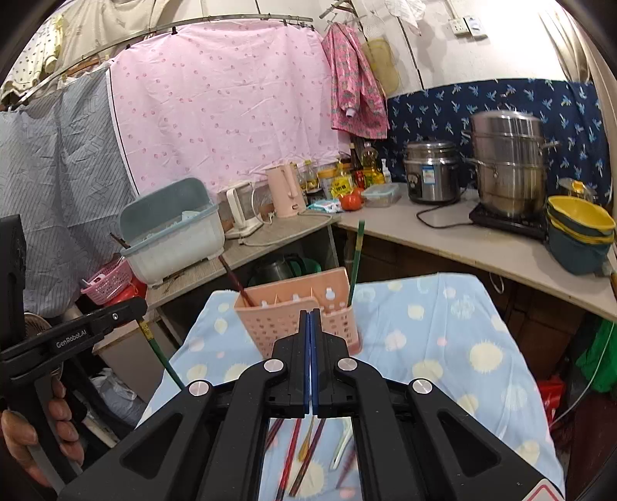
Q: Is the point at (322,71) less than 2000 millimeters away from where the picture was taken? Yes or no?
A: Yes.
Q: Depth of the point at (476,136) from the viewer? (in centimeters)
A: 51.5 centimeters.
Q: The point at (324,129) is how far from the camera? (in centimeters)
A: 122.8 centimeters.
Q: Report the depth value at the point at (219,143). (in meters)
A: 0.940 meters.
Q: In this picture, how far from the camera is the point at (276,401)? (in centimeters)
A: 6.6 centimeters.
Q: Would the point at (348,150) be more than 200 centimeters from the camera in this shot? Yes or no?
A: No.
